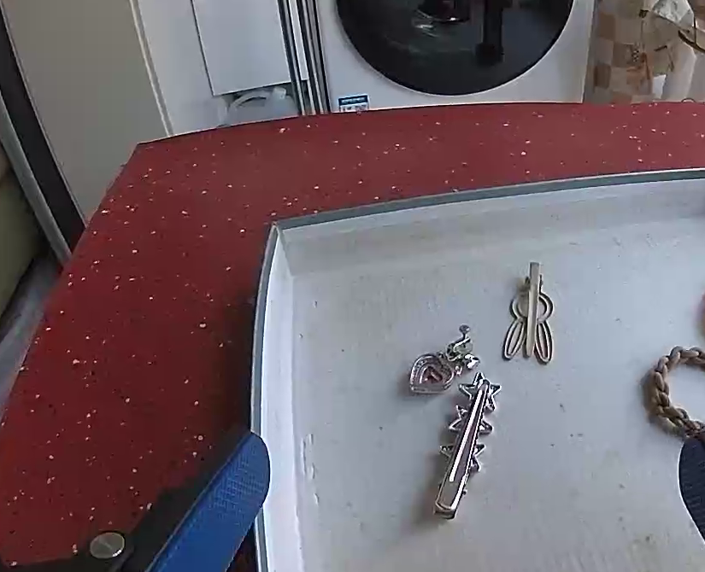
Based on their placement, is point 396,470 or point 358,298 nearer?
point 396,470

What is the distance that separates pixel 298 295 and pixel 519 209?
0.12m

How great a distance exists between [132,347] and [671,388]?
0.27 metres

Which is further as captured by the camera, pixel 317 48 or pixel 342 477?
pixel 317 48

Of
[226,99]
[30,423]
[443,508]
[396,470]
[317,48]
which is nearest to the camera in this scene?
[443,508]

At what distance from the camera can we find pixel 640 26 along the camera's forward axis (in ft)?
3.29

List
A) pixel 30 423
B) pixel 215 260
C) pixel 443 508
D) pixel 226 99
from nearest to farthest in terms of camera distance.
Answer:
1. pixel 443 508
2. pixel 30 423
3. pixel 215 260
4. pixel 226 99

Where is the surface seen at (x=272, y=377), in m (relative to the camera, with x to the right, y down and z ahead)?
(-0.034, 0.037, 0.216)

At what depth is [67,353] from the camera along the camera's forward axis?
281mm

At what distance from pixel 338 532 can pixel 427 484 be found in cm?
3.9

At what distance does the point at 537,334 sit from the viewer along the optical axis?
229 mm

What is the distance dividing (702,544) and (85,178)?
1072mm

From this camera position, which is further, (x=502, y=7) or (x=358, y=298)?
(x=502, y=7)

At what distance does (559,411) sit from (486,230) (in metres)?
0.11

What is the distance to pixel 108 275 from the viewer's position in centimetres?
32.3

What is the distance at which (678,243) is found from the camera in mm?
255

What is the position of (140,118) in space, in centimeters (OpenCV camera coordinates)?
(-38.8, -28.8, 85.3)

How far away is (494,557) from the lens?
0.543ft

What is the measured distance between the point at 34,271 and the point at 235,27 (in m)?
0.73

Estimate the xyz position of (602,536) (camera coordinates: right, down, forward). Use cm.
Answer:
(8.6, 9.3, 16.1)

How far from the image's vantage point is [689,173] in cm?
25.2

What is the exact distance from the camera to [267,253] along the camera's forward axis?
250 millimetres

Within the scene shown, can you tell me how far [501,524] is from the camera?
17.3 cm
